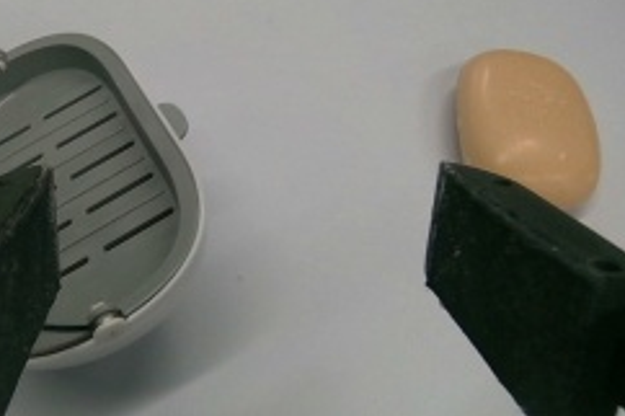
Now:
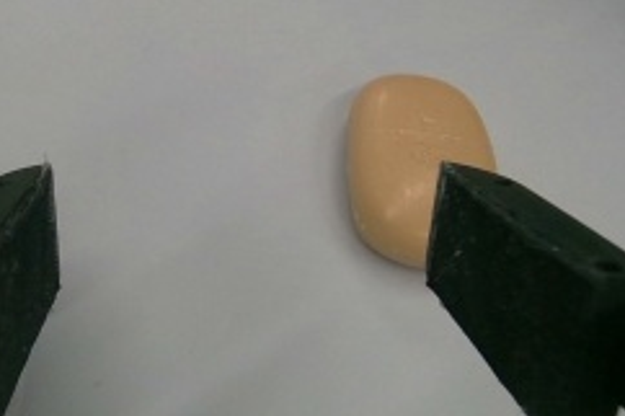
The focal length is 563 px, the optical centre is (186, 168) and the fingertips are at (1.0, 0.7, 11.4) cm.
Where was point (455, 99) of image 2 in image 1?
[558, 73]
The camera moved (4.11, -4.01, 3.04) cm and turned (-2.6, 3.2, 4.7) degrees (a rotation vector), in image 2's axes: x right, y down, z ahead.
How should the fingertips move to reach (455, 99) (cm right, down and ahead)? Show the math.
Match in image 1: (558, 73)
Lens distortion: small
Without the rotation = (558, 73) rotated by (2.6, -3.2, -4.7) degrees = (508, 22)
Shift in y = 22 − 99 = -77 px
Pixels from centre = 22 − 168 = -146 px
Depth = (focal length × move down − pixels from centre × move ahead) ÷ shift = (563 × (-4.01) − (-146) × 3.04) ÷ (-77) = (-2257.63 − (-443.84)) ÷ (-77) = -1813.79 ÷ (-77) = 23.6 cm
Right of the camera = (x − centre x) × depth ÷ focal length = (455 − 186) × 23.6 ÷ 563 = 11.3 cm
Down from the camera = (y − centre y) × depth ÷ focal length = (99 − 168) × 23.6 ÷ 563 = -2.9 cm
From the fingertips = (right, down, depth) − fingertips = (11.3, -2.9, 23.6) − (1.0, 0.7, 11.4) = (10.3, -3.6, 12.2) cm
Between the fingers? no
